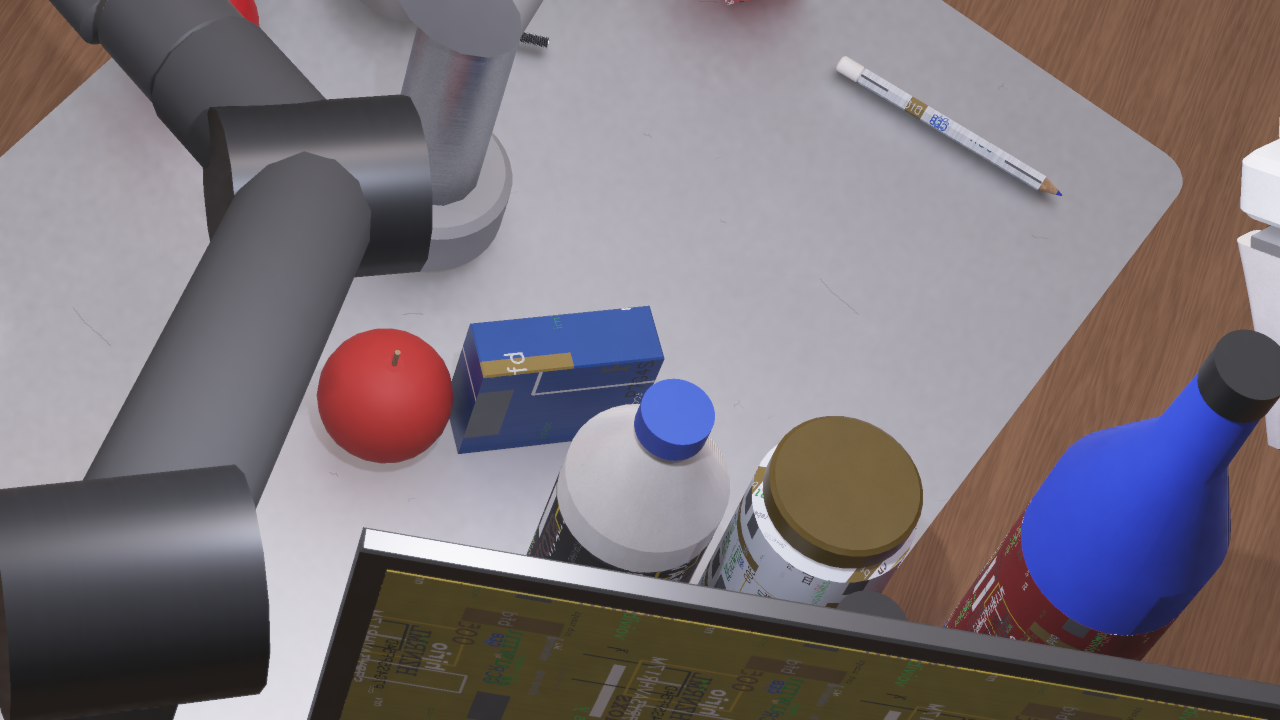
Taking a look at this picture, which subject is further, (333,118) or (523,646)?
(333,118)

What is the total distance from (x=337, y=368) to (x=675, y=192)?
0.742 ft

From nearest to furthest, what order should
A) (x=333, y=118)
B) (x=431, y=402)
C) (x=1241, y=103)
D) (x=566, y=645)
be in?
(x=566, y=645) < (x=333, y=118) < (x=431, y=402) < (x=1241, y=103)

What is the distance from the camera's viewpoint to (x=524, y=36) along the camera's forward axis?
1.447m

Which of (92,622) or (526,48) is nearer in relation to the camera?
(92,622)

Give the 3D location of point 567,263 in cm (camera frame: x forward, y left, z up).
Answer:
(139.1, 3.5, 4.6)

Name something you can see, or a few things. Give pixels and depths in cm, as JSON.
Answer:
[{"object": "jar", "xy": [821, 516], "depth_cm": 119.2}, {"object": "box", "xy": [549, 375], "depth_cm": 127.9}]

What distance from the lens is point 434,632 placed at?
866 mm

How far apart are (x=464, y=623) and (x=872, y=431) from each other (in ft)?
1.286

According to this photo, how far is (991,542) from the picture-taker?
4.471 ft

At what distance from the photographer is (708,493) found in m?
1.179

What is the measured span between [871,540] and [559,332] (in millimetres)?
182

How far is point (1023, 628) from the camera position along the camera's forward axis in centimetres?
120.0

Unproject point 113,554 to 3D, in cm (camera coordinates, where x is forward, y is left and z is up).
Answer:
(79.8, 14.4, -5.3)

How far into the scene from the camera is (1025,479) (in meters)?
1.385

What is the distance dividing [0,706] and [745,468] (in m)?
0.575

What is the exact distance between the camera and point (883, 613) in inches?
44.09

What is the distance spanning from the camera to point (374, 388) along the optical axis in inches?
50.05
